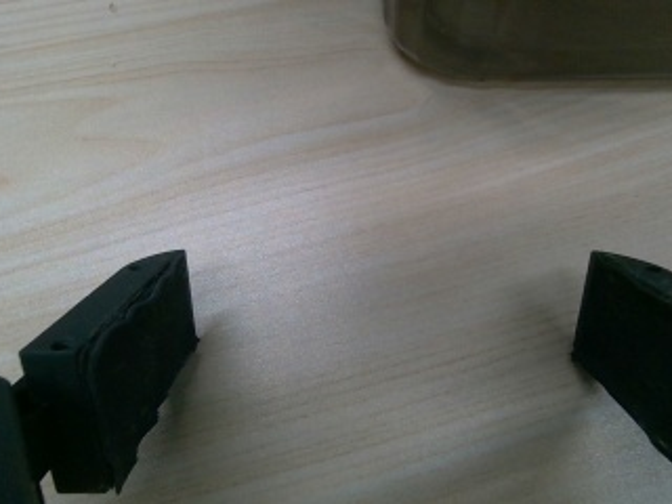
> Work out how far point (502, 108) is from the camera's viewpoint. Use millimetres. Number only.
137
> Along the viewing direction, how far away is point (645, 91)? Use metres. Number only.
0.140
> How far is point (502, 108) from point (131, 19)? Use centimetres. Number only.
12.6
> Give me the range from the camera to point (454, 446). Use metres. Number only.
0.095
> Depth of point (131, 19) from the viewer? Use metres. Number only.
0.154
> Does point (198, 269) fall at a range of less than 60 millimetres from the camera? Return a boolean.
False
